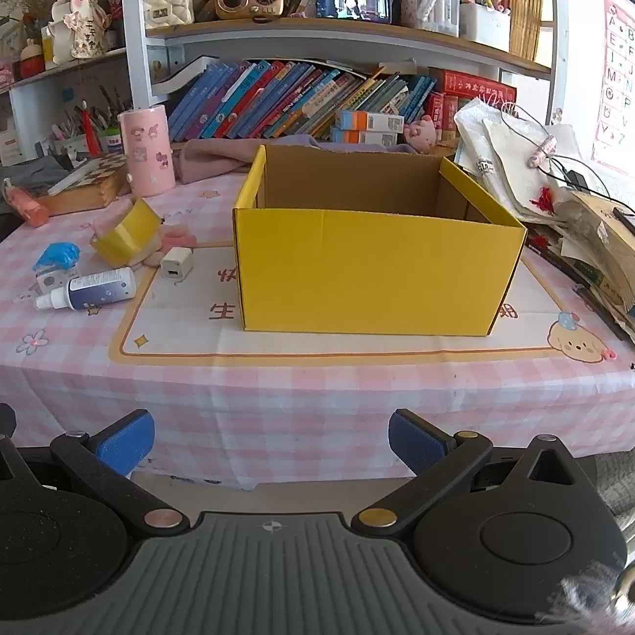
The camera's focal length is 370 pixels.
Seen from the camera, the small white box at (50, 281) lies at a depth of 37.4 cm.
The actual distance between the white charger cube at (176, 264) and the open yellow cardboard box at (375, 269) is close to 21.5 cm.
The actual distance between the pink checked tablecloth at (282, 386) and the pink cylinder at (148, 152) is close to 49.7 cm.
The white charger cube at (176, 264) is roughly 3.6 cm across.
